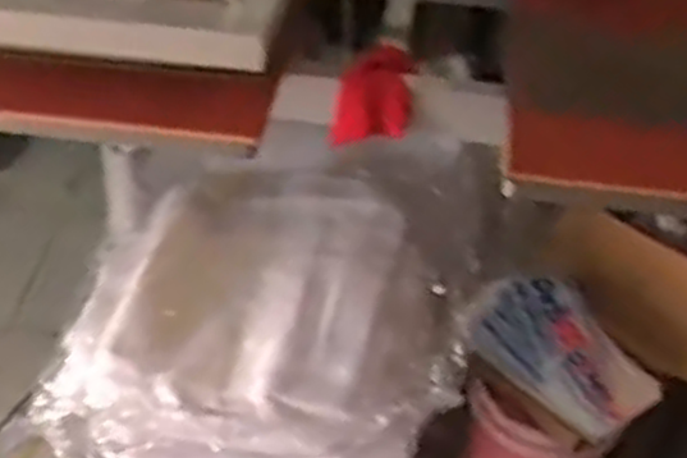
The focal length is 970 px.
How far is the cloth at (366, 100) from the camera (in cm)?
135.6
